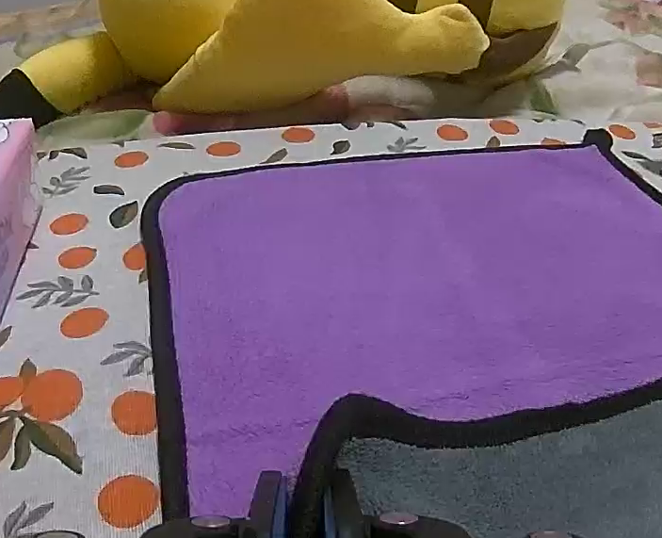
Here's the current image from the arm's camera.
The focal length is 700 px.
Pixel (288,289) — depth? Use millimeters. 306mm
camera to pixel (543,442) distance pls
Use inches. 7.7in
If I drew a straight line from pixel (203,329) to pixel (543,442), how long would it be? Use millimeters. 145mm
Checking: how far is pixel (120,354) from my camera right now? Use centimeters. 27.1cm
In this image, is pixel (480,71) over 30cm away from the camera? yes
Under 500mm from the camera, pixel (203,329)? yes
